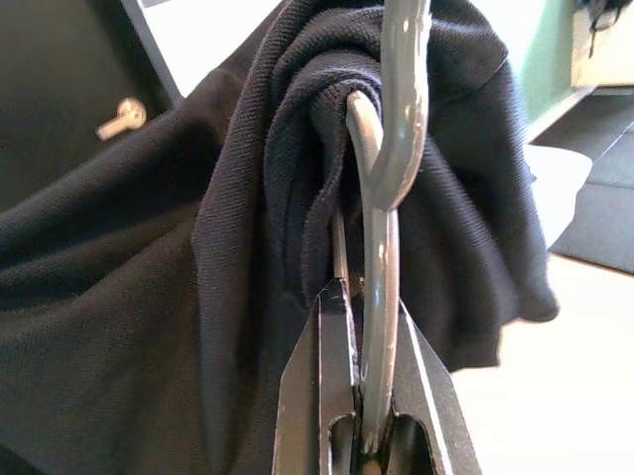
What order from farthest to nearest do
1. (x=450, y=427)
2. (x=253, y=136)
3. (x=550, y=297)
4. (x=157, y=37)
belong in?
(x=157, y=37)
(x=550, y=297)
(x=253, y=136)
(x=450, y=427)

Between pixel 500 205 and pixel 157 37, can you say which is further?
pixel 157 37

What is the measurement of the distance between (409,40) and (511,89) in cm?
6.9

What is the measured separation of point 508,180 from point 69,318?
129 mm

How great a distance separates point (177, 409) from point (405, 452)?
0.075 m

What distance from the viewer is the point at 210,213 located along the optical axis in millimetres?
98

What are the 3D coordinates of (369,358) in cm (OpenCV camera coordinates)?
(0.9, 2.1, 6.6)

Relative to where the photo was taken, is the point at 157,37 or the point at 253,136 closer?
the point at 253,136

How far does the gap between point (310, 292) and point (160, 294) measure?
4.7cm

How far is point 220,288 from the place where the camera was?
102 millimetres

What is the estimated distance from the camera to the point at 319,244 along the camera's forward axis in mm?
91

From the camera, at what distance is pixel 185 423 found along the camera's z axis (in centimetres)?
11.2

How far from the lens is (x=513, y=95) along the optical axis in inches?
4.23

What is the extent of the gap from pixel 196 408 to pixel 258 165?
0.070m

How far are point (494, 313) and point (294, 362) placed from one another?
69 millimetres

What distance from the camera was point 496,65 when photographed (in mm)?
103

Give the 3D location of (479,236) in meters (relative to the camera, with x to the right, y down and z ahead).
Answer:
(0.044, 0.001, 0.107)

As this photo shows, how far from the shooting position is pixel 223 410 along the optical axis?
4.17 inches

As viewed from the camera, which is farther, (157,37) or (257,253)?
(157,37)

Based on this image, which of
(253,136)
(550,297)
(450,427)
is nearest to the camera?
(450,427)

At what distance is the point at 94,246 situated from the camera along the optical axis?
11.9cm

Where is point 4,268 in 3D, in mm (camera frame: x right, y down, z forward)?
(-89, 10, 114)

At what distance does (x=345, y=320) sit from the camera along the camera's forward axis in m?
0.078
